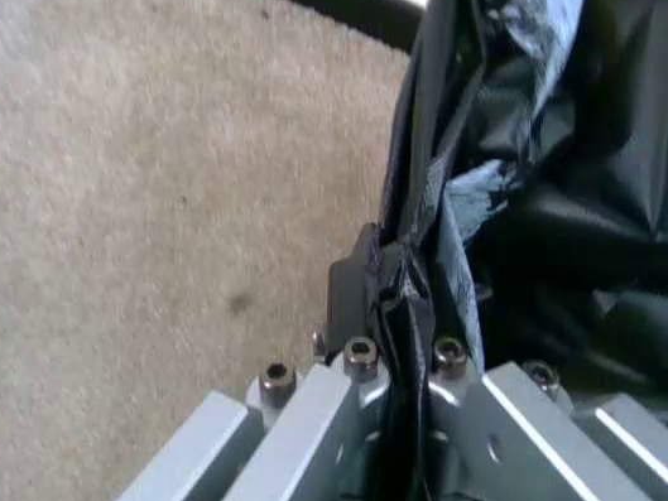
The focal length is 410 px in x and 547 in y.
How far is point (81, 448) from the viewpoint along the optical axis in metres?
0.300

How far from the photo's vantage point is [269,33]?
19.16 inches

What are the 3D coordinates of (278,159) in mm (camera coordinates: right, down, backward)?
(-58, -71, -431)

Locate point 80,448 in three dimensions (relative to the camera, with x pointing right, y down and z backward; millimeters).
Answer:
(-184, 108, -299)

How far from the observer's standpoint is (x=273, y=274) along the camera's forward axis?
15.18 inches

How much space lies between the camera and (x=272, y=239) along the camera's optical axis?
0.397 meters

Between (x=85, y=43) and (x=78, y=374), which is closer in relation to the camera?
(x=78, y=374)

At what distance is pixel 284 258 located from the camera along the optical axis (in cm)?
39.5

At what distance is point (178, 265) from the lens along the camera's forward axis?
36.5 centimetres

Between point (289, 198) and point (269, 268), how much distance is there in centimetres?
6.3

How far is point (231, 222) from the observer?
15.44 inches

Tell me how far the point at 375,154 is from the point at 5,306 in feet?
1.170

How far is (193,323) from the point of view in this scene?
0.351 meters

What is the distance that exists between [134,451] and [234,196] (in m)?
0.187

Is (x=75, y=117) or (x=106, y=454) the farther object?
(x=75, y=117)

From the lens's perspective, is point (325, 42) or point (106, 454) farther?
point (325, 42)

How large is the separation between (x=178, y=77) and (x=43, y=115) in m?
0.125

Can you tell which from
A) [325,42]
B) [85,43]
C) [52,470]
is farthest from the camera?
[325,42]

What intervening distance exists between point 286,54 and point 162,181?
18.9 centimetres

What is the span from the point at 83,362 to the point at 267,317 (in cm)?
14.4

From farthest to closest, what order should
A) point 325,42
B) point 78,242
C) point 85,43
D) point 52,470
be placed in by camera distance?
point 325,42 > point 85,43 > point 78,242 > point 52,470

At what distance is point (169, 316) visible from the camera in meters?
0.348

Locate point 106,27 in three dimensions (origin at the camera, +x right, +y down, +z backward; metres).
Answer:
(-0.237, -0.175, -0.429)
